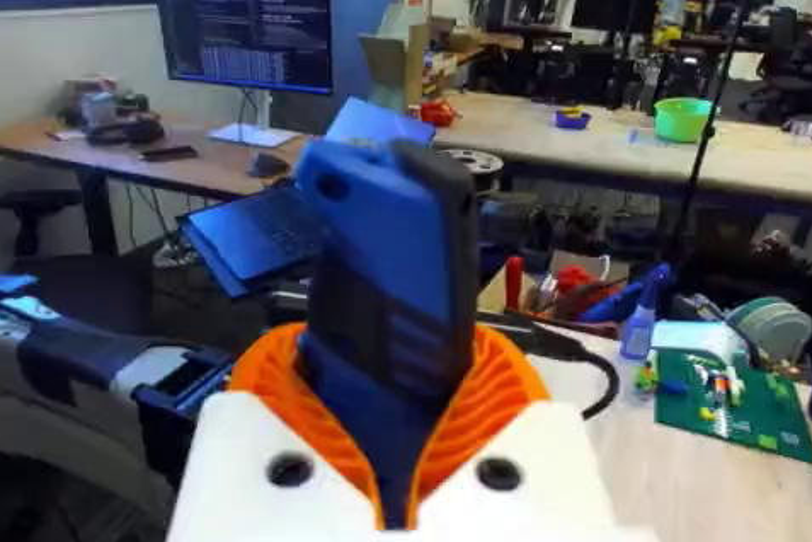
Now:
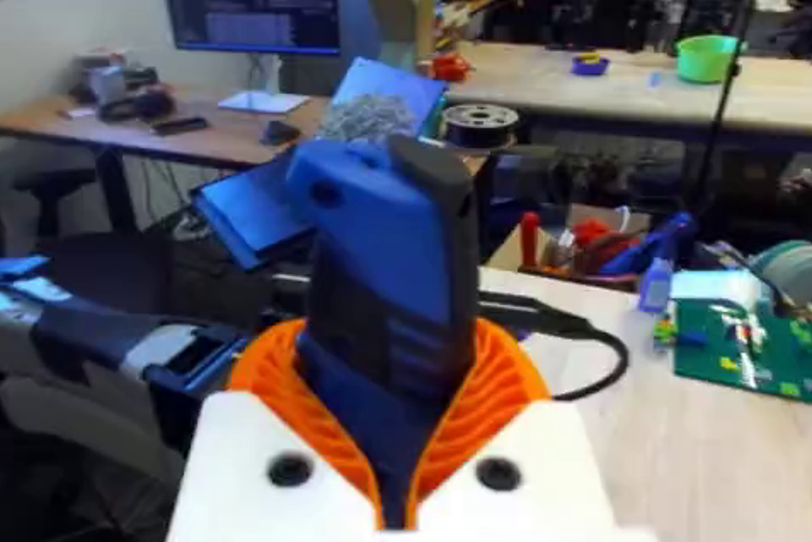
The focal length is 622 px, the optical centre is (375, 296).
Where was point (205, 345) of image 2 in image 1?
[195, 367]
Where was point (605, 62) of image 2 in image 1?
[586, 117]
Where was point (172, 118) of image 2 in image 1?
[161, 146]
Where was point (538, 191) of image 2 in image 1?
[519, 238]
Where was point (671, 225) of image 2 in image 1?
[651, 276]
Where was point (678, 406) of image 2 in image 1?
[660, 452]
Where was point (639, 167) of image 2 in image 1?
[616, 220]
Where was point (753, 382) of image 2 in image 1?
[732, 433]
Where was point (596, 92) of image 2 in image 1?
[578, 145]
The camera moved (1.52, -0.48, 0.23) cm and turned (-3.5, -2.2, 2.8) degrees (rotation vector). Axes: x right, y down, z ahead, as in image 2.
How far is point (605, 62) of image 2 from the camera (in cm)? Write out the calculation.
In image 1: (586, 117)
Lens distortion: small
With the camera's turn undone = (586, 117) rotated by (3.5, 2.2, -2.8) degrees = (607, 61)
Shift in x = 607 − 605 = 2 px, too small to triangulate
Depth by eye ≈ 265.3 cm
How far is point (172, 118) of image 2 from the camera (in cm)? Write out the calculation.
In image 1: (161, 146)
Lens distortion: small
With the camera's turn undone = (161, 146) rotated by (3.5, 2.2, -2.8) degrees = (176, 118)
Shift in x = 176 − 172 = 4 px, too small to triangulate
Depth by eye ≈ 212.5 cm
